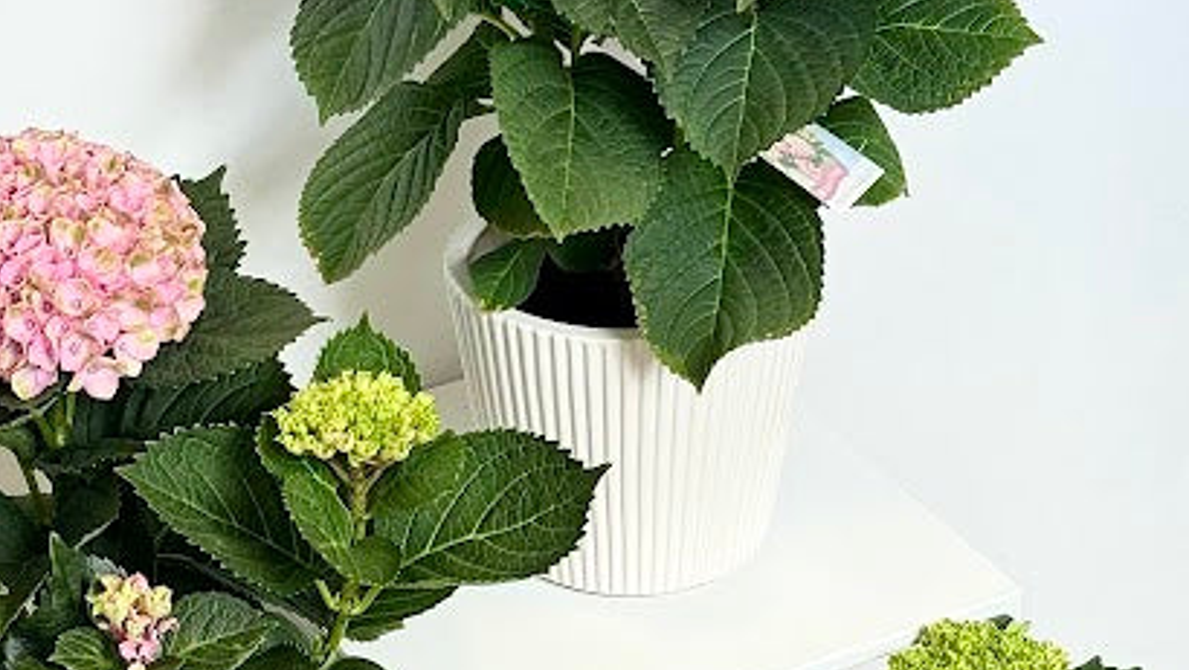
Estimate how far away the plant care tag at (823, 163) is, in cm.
167.8
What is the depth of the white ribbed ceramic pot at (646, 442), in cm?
179.2
